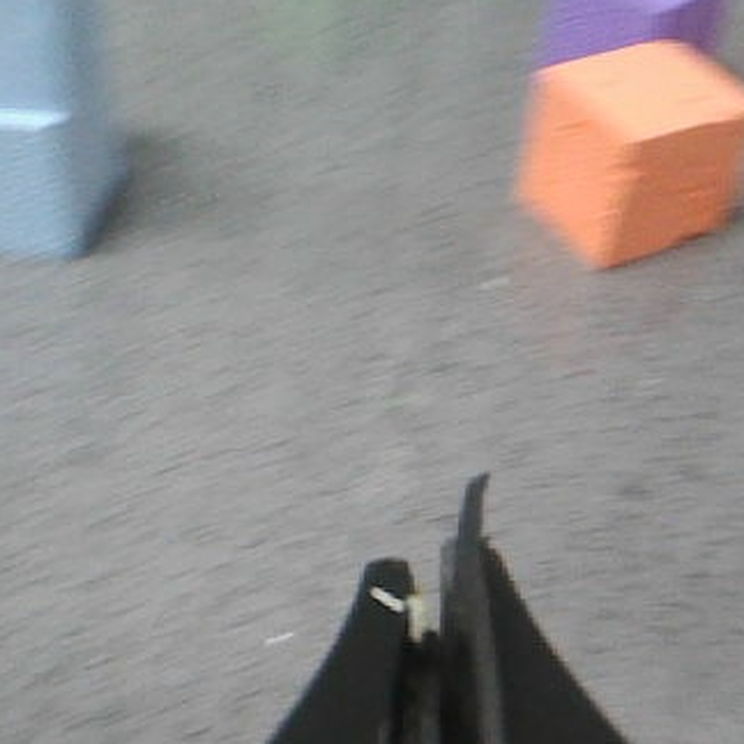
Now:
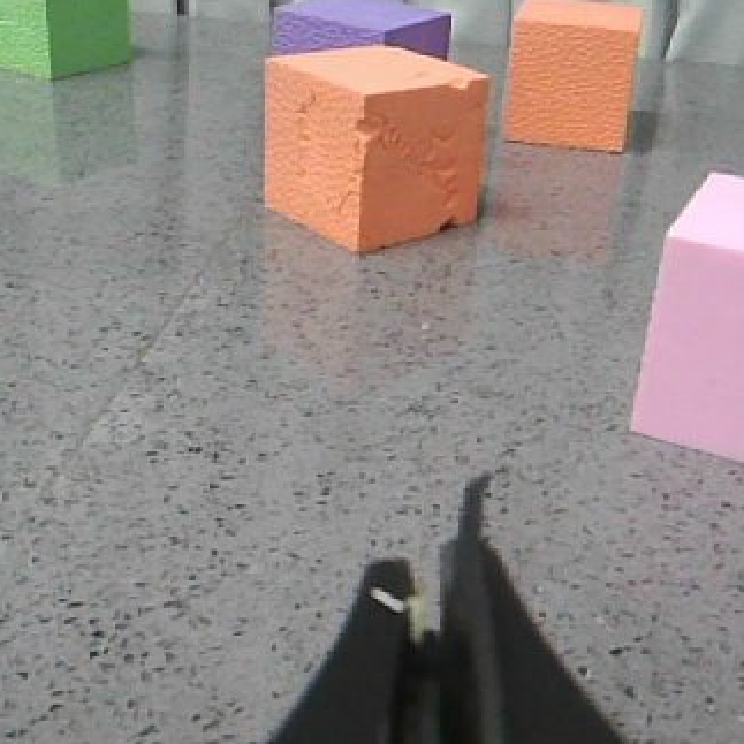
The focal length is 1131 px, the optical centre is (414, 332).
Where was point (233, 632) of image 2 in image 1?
hidden
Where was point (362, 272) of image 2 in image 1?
[601, 298]
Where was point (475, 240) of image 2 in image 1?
[716, 256]
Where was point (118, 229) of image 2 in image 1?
[387, 218]
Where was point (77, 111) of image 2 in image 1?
[358, 33]
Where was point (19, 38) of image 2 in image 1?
out of view
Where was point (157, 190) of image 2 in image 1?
[423, 161]
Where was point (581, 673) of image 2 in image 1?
out of view
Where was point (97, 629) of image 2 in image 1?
hidden
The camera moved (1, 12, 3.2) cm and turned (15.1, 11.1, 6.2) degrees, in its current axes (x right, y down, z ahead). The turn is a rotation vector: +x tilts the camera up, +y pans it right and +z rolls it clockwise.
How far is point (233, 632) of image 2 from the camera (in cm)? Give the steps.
Match in image 1: hidden, so can't triangulate
Estimated depth ≈ 23.5 cm
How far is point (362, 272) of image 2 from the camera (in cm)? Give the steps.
Match in image 1: (601, 298)
Lens distortion: small
Without the rotation = (601, 298) rotated by (-15.1, -11.1, -6.2) degrees = (393, 591)
Parallax in y = 591 - 272 = 319 px
Pixels from centre = 591 - 332 = 259 px
Depth = (focal length · move down - pixels from centre · move ahead) / parallax = (1131 · 12 - 259 · 3.2) / 319 = (13572 - 828.8) / 319 = 12743.2 / 319 = 39.9 cm
